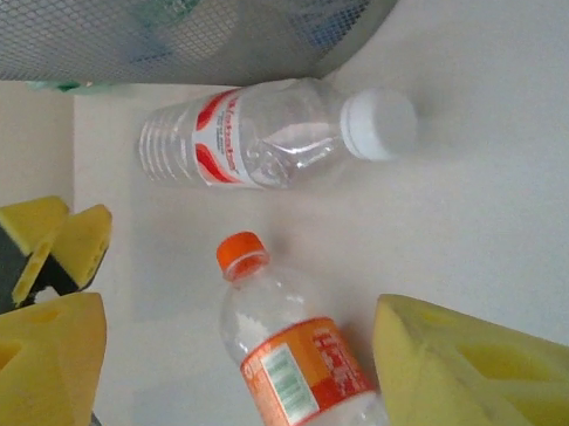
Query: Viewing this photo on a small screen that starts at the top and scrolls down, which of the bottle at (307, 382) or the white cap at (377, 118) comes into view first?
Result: the white cap
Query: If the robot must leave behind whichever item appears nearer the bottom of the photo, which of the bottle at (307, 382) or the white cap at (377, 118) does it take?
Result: the white cap
